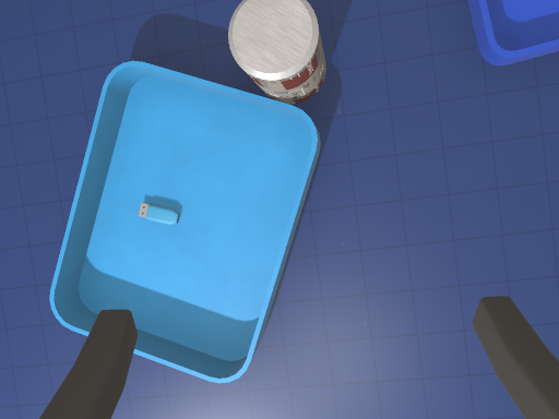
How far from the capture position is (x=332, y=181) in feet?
1.52

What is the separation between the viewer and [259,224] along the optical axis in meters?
0.47

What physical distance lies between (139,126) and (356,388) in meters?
0.34

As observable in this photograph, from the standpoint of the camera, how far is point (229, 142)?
0.47 meters

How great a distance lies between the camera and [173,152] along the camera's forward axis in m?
0.48

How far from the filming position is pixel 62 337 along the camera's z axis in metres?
0.52

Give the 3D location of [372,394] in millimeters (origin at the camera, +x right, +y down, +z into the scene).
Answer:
(92, 182, 472)

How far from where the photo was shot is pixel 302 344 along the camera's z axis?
18.83 inches

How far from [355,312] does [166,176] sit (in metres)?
0.23

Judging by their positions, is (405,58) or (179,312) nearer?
(405,58)

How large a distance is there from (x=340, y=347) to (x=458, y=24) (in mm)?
324

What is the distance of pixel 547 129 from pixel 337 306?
0.25m

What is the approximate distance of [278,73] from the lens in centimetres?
34.4

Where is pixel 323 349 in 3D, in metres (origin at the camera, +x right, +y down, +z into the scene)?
(0.044, 0.139, 0.476)

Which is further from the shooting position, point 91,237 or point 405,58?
point 91,237

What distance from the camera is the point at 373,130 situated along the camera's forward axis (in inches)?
17.91
